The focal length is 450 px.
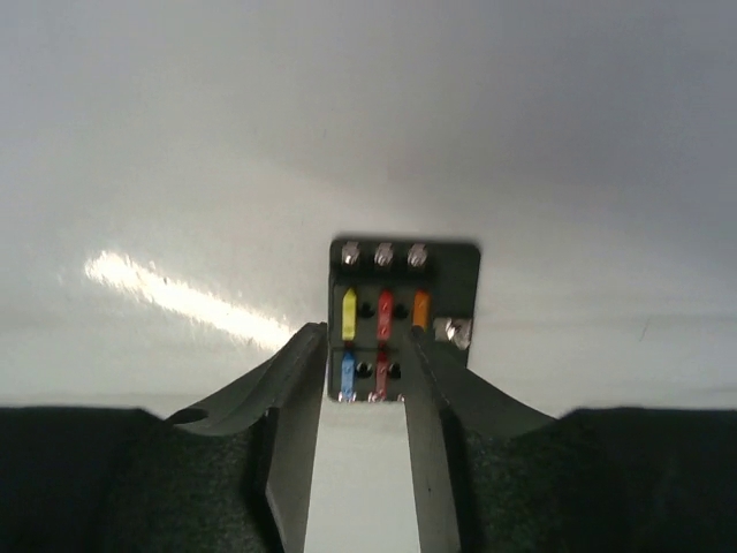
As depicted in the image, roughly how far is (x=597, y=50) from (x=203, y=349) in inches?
8.88

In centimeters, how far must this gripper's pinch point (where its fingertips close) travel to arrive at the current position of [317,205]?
7.9

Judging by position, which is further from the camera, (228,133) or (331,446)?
(331,446)

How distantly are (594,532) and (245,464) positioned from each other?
35 mm

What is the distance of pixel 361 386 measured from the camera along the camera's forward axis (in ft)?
0.72

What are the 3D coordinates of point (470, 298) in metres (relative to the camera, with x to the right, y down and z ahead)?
(0.047, 0.009, 0.217)

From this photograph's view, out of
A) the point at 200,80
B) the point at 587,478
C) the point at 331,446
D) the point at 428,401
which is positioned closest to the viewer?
the point at 587,478

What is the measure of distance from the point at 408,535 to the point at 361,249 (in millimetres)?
181

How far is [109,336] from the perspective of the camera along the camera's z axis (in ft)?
0.74

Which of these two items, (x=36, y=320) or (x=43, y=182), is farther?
(x=36, y=320)

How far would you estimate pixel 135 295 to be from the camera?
21.8cm

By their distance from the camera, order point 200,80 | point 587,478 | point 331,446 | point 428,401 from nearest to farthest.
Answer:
1. point 587,478
2. point 428,401
3. point 200,80
4. point 331,446

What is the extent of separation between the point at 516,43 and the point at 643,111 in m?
0.06

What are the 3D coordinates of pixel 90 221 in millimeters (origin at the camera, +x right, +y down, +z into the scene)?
(-129, -26, 206)

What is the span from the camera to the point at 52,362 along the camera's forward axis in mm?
229

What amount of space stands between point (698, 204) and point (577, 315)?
74 mm

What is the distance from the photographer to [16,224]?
0.21 m

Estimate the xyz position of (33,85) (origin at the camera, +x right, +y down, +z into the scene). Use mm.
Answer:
(-141, -81, 187)

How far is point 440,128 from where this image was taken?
19.5 centimetres

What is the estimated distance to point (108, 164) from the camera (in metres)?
0.20

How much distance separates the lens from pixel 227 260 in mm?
213

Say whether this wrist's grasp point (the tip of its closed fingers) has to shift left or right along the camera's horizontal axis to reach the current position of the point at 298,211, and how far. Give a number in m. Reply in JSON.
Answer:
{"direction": "left", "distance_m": 0.028}

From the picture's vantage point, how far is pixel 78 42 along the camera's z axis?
0.18 m

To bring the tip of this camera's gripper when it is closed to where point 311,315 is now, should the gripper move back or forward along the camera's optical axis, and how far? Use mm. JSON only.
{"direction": "forward", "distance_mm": 74}

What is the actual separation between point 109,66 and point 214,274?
97 millimetres

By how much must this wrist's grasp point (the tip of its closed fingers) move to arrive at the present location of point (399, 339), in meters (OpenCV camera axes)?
(0.018, 0.010, 0.065)

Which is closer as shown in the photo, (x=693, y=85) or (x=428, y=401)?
(x=428, y=401)
